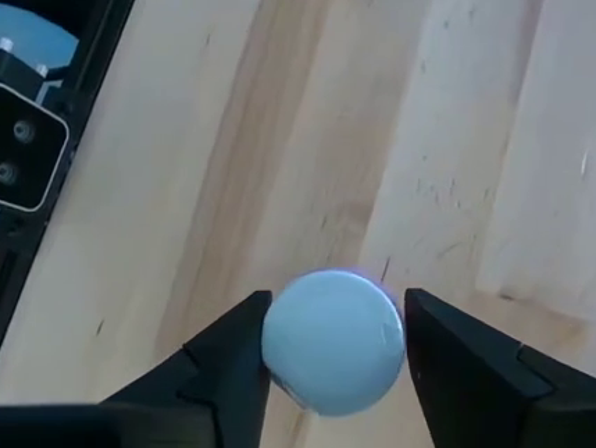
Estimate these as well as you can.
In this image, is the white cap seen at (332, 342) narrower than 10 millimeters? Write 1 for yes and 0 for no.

0

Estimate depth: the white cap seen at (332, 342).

87 millimeters.

